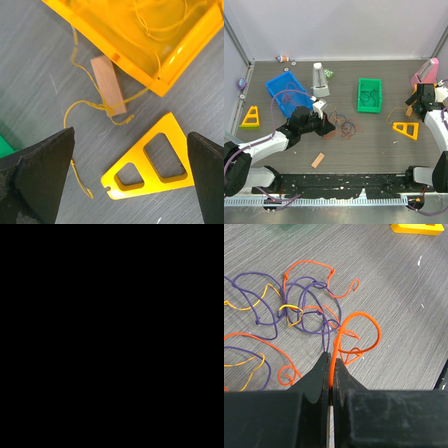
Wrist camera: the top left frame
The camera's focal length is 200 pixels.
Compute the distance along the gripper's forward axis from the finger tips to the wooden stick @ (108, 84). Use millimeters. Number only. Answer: 106
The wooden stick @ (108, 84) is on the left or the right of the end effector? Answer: left
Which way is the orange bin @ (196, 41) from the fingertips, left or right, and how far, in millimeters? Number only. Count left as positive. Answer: -67
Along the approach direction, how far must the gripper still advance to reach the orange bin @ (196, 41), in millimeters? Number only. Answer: 105
